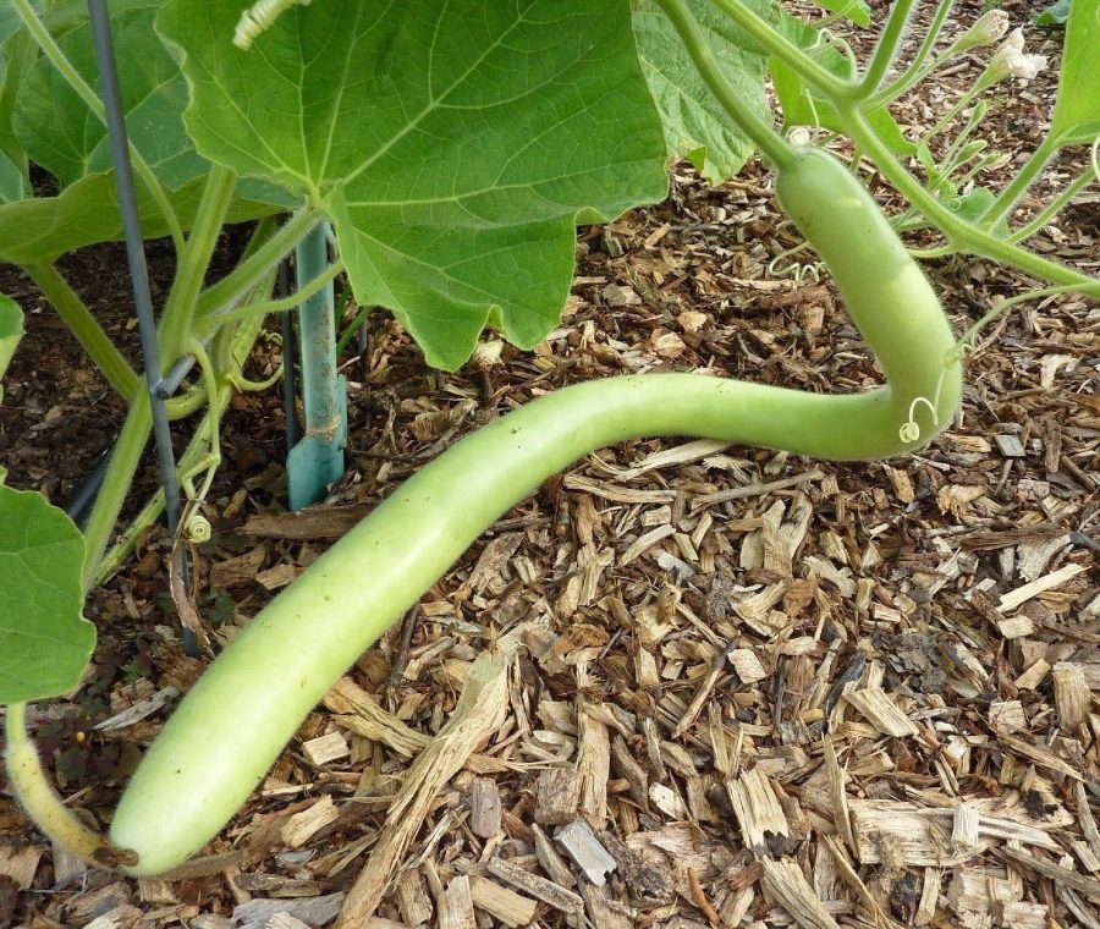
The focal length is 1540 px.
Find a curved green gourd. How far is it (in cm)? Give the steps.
Pixel: (501, 479)
Edge pixels: (110, 834), (911, 265)
Span in pixels = √((911 - 110)² + (834 - 265)²) = 983 px
Real span ≈ 60.8 cm
Distance = focal length × real span / span in pixels = 1540 × 60.8 / 983 = 95.3 cm
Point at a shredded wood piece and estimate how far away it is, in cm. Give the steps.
Pixel: (927, 834)
Edge pixels: (853, 831), (1051, 839)
Span in pixels = √((1051 - 853)² + (839 - 831)²) = 198 px
Real span ≈ 11.8 cm
Distance = focal length × real span / span in pixels = 1540 × 11.8 / 198 = 91.8 cm
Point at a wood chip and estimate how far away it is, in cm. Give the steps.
Pixel: (308, 523)
Edge pixels: (242, 529), (369, 511)
Span in pixels = √((369 - 242)² + (529 - 511)²) = 128 px
Real span ≈ 8.8 cm
Distance = focal length × real span / span in pixels = 1540 × 8.8 / 128 = 105.9 cm
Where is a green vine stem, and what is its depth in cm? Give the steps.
Pixel: (168, 356)
Edge pixels: (87, 587), (226, 169)
Span in pixels = √((226 - 87)² + (587 - 169)²) = 441 px
Real span ≈ 25.4 cm
Distance = focal length × real span / span in pixels = 1540 × 25.4 / 441 = 88.7 cm
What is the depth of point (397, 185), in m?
0.859
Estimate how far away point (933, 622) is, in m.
1.030
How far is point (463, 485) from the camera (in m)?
0.985
